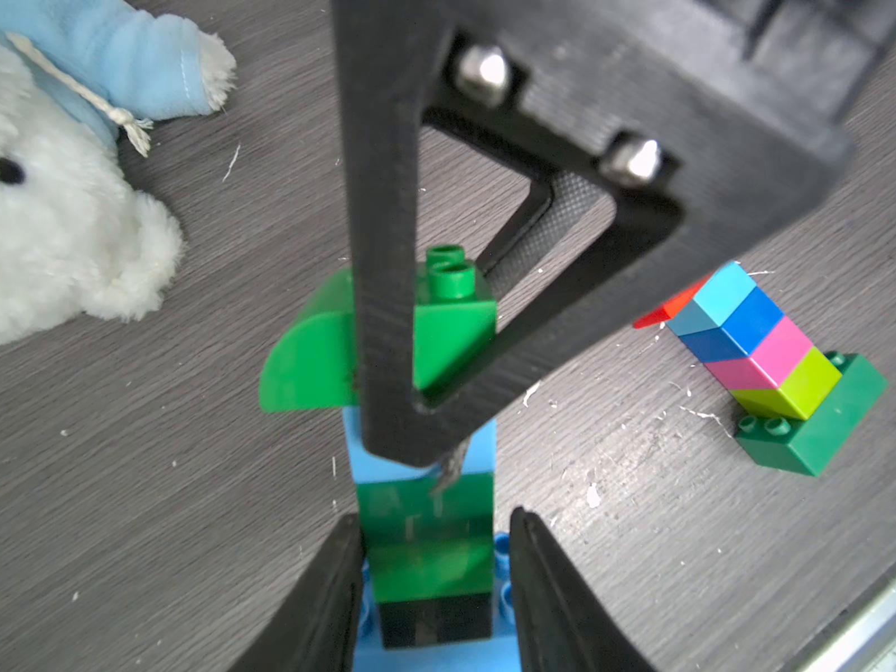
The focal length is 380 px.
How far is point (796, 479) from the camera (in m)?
0.21
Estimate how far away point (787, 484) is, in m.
0.21
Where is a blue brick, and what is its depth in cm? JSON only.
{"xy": [731, 341], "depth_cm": 18.7}
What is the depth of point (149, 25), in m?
0.18
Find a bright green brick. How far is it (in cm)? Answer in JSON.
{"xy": [425, 570], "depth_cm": 9.0}
